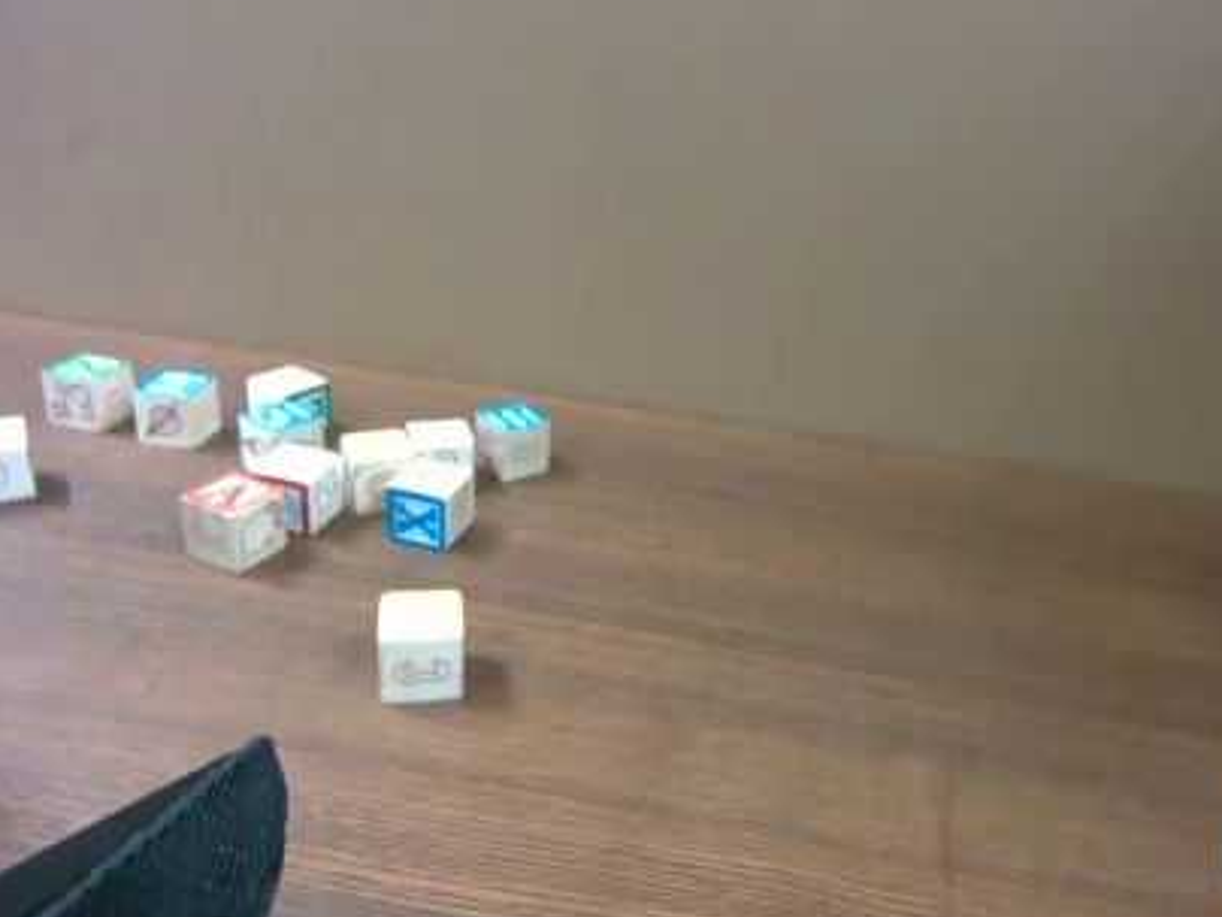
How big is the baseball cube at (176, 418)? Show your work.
Actual size: about 4.0 cm
Edge pixels: (176, 370), (176, 446)
Size in pixels = 446 - 370 = 76 px
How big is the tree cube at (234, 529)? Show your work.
Actual size: about 4.3 cm
Edge pixels: (234, 473), (234, 570)
Size in pixels = 570 - 473 = 97 px
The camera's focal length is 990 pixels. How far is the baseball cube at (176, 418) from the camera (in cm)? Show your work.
Distance = focal length * actual size / size in pixels = 990 * 4.0 / 76 = 52.1 cm
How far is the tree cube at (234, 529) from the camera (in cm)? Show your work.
Distance = focal length * actual size / size in pixels = 990 * 4.3 / 97 = 43.9 cm
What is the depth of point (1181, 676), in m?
0.453
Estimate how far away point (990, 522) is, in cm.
56.8
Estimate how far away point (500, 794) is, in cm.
33.4
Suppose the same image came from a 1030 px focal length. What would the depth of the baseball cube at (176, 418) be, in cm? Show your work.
Distance = focal length * actual size / size in pixels = 1030 * 4.0 / 76 = 54.2 cm
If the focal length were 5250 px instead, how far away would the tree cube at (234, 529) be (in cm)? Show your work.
Distance = focal length * actual size / size in pixels = 5250 * 4.3 / 97 = 232.7 cm
